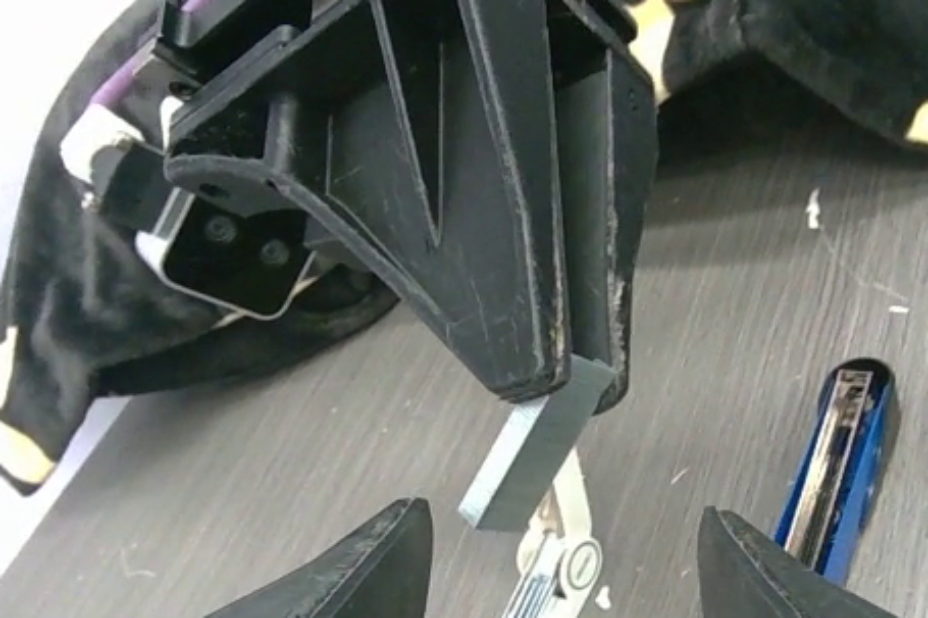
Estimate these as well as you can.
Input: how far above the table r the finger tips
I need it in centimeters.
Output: 17 cm.
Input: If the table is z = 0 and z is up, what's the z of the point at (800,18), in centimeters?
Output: 10 cm.
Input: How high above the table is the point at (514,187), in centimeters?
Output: 22 cm.
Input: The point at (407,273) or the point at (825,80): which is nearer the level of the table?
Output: The point at (825,80).
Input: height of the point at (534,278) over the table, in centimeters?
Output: 21 cm.
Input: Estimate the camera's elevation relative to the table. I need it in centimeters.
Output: 28 cm.
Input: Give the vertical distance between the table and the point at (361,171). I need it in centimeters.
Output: 22 cm.
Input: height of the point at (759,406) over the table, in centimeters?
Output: 0 cm.
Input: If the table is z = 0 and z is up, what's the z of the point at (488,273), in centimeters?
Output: 21 cm.
